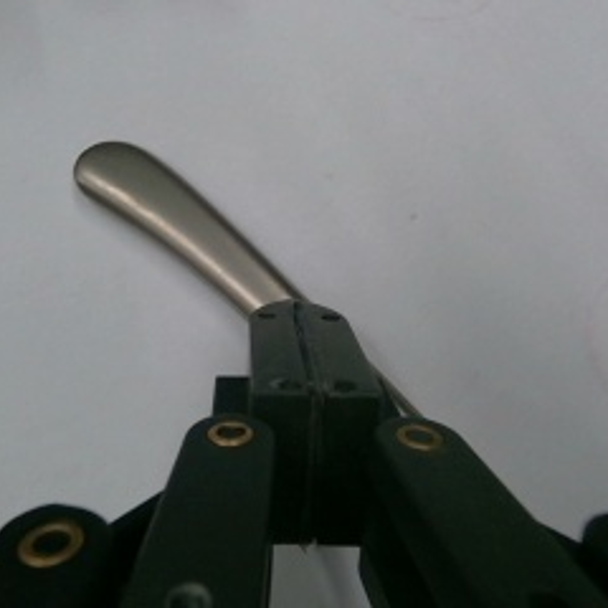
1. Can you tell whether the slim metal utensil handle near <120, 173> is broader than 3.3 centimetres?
No.
